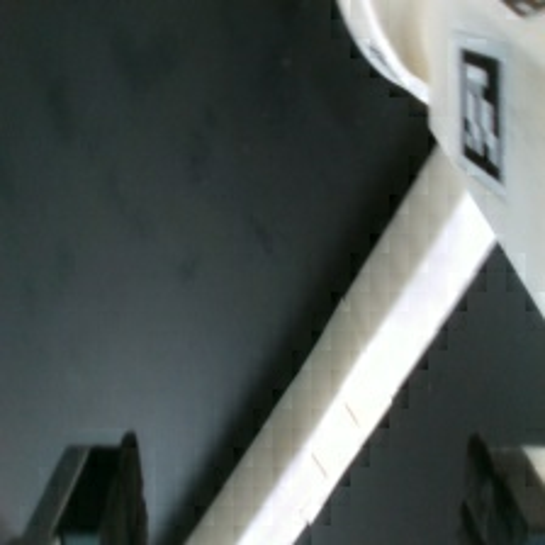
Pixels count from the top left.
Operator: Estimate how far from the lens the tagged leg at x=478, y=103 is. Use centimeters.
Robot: 11.7cm
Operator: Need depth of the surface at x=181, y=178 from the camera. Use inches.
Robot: 6.7in
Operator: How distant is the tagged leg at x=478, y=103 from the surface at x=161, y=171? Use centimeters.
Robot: 12.2cm
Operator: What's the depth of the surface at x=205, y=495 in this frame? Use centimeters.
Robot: 20.7cm
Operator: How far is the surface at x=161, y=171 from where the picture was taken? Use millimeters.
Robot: 168mm
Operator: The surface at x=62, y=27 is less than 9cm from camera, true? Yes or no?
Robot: no
